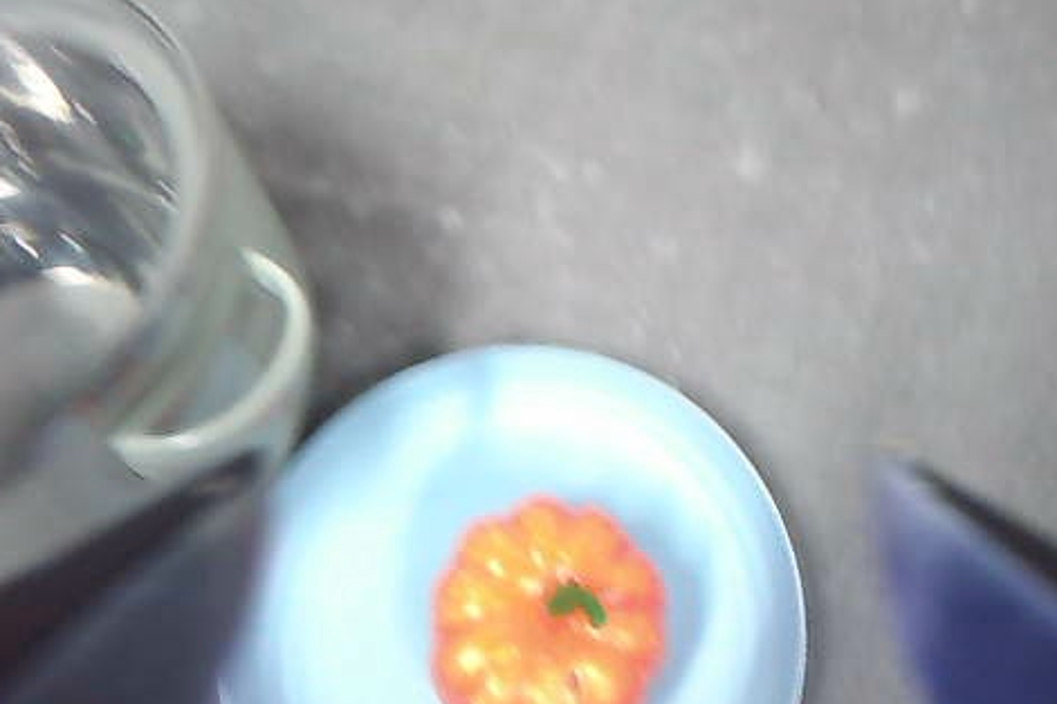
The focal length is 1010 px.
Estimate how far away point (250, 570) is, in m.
0.12
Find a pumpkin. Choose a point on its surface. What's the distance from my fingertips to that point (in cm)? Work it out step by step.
Where the fingertips would meet: at (573, 474), depth ≈ 13.4 cm
Pumpkin: at (550, 626), depth ≈ 31.3 cm
Forward = object depth - fingertip depth = 31.3 - 13.4 = 17.9 cm
Right of the fingertips ≈ -0.7 cm
Down from the fingertips ≈ 8.2 cm
Total distance = √(forward² + right² + down²) = √(17.9² + (-0.7)² + 8.2²) = 19.7 cm
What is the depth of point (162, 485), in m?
0.31
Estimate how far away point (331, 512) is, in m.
0.39
